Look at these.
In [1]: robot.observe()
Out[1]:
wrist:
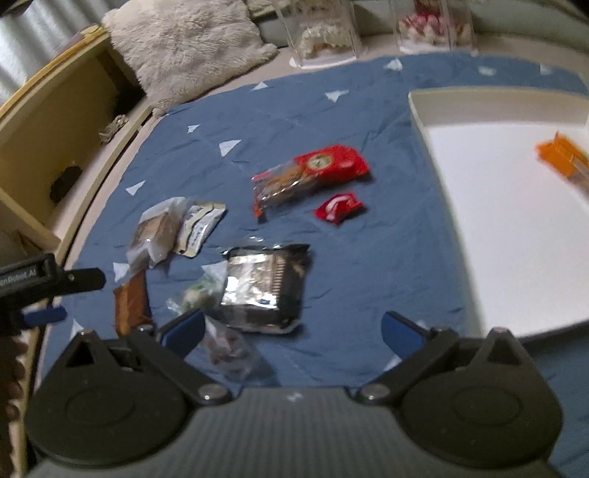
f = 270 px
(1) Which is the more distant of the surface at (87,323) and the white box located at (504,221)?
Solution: The surface at (87,323)
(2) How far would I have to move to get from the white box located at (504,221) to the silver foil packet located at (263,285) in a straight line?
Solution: 22.7 centimeters
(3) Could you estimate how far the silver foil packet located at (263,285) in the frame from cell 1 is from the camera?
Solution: 21.4 centimeters
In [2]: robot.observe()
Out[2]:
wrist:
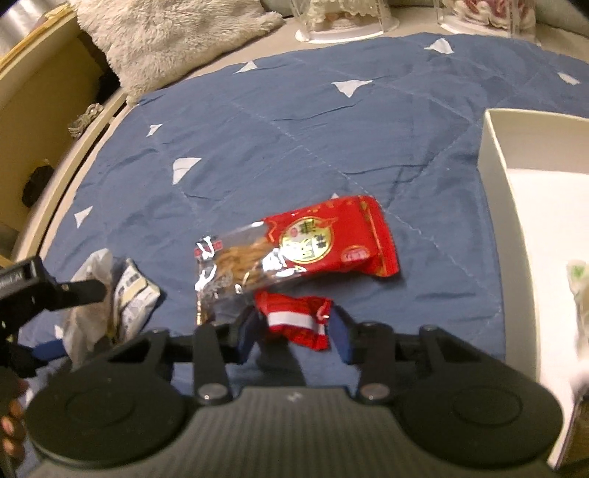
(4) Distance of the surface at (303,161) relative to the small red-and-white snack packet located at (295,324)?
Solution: 13.6 centimeters
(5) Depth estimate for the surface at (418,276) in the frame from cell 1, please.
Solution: 20.9 centimeters
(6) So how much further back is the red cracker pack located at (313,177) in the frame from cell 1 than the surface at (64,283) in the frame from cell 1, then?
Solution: 13.2 centimeters
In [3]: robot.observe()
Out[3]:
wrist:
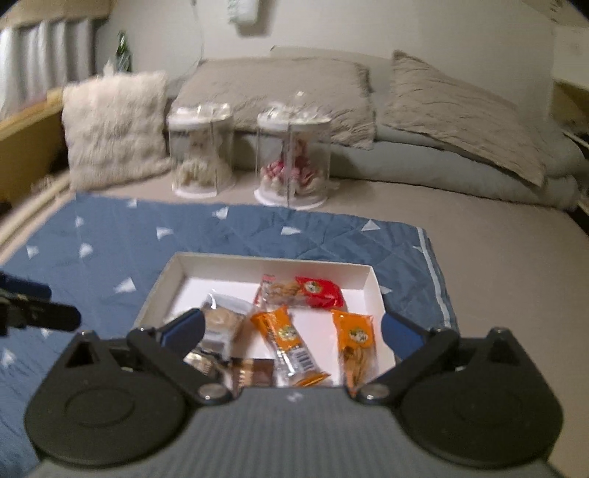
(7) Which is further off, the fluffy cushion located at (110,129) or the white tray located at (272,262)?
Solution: The fluffy cushion
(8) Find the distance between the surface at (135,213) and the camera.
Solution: 59.1 centimeters
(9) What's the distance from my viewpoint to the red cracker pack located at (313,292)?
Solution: 39.9 centimeters
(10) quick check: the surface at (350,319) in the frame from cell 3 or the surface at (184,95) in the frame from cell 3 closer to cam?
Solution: The surface at (350,319) in the frame from cell 3
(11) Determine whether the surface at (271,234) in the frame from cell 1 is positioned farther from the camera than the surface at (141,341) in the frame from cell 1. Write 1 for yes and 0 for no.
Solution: 1
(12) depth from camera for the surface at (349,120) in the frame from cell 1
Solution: 34.0 centimeters
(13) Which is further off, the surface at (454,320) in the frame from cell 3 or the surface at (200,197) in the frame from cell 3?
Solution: The surface at (200,197) in the frame from cell 3
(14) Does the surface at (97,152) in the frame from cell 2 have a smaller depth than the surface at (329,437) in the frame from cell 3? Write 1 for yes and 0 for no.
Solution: 0
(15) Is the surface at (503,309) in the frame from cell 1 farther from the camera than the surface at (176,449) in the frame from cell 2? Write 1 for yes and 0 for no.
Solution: 1
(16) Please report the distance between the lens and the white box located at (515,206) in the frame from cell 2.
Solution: 9.2 centimeters
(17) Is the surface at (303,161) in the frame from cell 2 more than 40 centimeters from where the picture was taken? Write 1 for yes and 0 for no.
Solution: 0
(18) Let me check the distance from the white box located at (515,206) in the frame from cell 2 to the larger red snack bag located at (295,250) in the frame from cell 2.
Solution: 11.8 centimeters
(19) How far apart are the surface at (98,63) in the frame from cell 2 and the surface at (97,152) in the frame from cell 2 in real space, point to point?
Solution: 50.3 centimeters
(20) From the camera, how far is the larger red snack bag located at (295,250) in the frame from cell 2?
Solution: 15.3 centimeters
